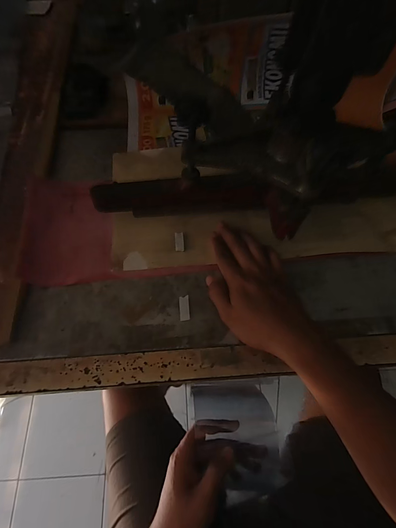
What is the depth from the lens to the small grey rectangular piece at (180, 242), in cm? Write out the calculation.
Edge pixels: (179, 232), (180, 252)
Physical span across the line of sight ~ 2.8 cm
Span in the image = sqrt((180 - 179)**2 + (252 - 232)**2) = 20 px
Focal length ~ 280 px
Distance = focal length * physical span / span in the image = 280 * 2.8 / 20 = 39.2 cm
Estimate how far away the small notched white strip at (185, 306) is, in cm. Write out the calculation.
Edge pixels: (183, 296), (185, 321)
Physical span across the line of sight ~ 3.1 cm
Span in the image = sqrt((185 - 183)**2 + (321 - 296)**2) = 25 px
Distance = focal length * physical span / span in the image = 280 * 3.1 / 25 = 34.7 cm
